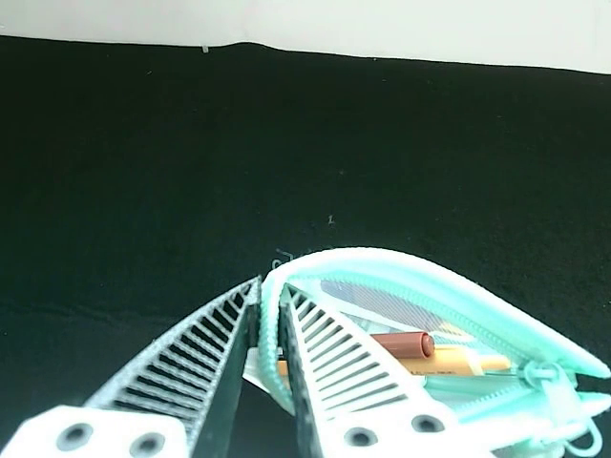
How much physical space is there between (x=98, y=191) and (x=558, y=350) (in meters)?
0.32

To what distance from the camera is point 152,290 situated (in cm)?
30.2

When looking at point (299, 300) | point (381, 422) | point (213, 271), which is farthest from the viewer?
point (213, 271)

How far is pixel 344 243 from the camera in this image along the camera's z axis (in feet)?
1.02

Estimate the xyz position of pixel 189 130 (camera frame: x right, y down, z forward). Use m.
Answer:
(-0.093, -0.083, 0.348)

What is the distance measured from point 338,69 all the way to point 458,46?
0.363 feet

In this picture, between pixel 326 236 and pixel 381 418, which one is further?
pixel 326 236

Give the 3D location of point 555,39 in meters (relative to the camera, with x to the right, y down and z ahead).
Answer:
(0.221, -0.171, 0.380)

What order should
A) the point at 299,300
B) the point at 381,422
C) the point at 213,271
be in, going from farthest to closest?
the point at 213,271 > the point at 299,300 > the point at 381,422

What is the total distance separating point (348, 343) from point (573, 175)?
0.984 ft

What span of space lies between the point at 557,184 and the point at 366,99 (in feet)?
0.52

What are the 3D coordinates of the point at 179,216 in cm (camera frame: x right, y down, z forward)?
(-9.4, -1.3, 32.2)

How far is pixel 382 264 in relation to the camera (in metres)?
0.13

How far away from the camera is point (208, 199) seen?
0.33 metres

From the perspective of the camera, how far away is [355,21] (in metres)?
0.39

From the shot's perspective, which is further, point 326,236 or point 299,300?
point 326,236

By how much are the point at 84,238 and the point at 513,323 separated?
0.963 feet

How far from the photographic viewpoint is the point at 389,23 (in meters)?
0.39

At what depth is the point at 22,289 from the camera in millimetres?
305

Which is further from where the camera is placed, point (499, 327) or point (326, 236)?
point (326, 236)

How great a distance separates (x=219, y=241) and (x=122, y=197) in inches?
3.31

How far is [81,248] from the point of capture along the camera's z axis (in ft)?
1.03

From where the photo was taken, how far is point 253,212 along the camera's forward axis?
321mm
